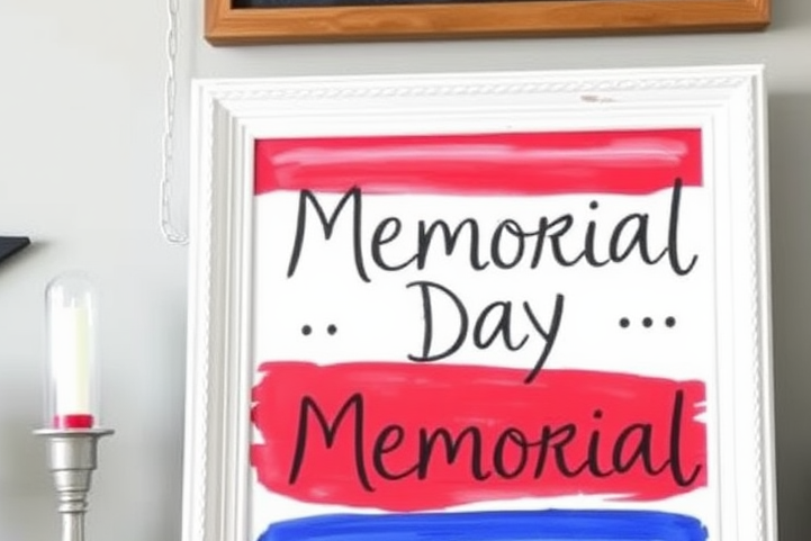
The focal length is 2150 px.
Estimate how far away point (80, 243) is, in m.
1.777
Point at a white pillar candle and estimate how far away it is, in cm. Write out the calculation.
Location: (72, 353)
Edge pixels: (71, 273), (72, 427)
Size in pixels = √((72 - 71)² + (427 - 273)²) = 154 px
Physical size ≈ 11.9 cm
Depth = focal length × physical size / size in pixels = 2150 × 11.9 / 154 = 166.1 cm
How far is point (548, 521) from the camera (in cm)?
164.9
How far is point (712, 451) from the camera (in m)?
1.643
